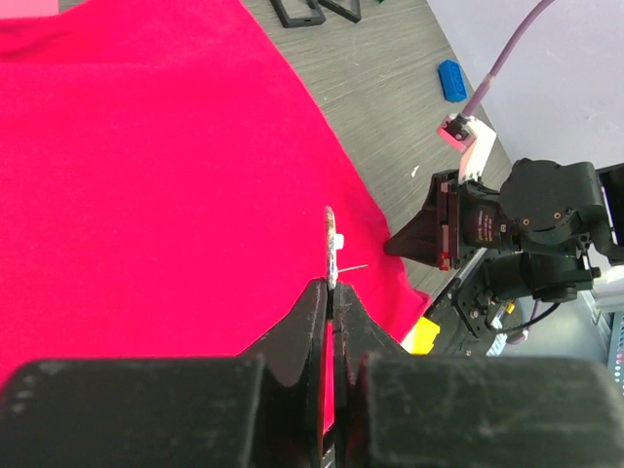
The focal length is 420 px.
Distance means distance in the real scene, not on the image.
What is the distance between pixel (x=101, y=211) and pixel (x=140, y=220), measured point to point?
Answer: Approximately 2.9 centimetres.
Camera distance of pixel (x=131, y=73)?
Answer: It's 36.8 centimetres away.
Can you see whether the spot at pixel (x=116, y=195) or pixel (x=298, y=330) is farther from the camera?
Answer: The spot at pixel (x=116, y=195) is the farther one.
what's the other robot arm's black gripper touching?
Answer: The edge of the cloth
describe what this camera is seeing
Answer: A wrist camera view looks past dark gripper fingers at a large bright red cloth, with another black robot arm at its right edge and a few small items on the grayish floor.
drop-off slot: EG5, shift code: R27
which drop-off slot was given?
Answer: The drop-off slot is EG5.
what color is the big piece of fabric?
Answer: It's a bright pinkish red.
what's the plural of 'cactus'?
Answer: The plural of 'cactus' is 'cacti', though 'cactuses' is also accepted.
